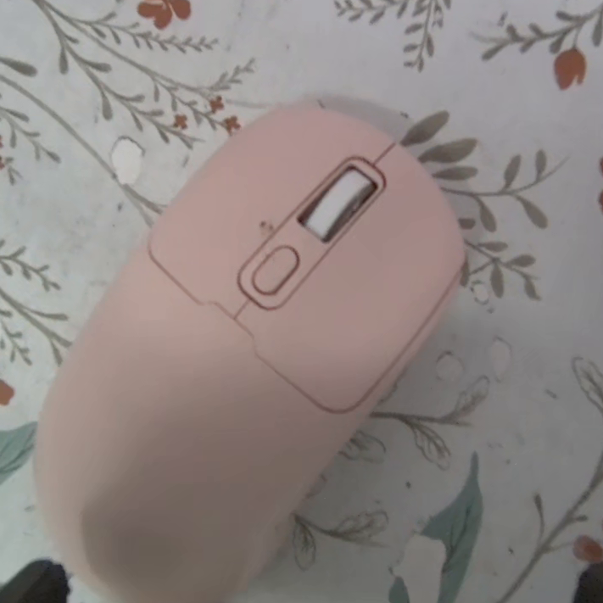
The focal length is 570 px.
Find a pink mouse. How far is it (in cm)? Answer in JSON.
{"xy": [258, 326], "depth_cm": 10.3}
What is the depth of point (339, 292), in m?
0.108
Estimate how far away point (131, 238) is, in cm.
14.5
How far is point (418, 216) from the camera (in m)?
0.119
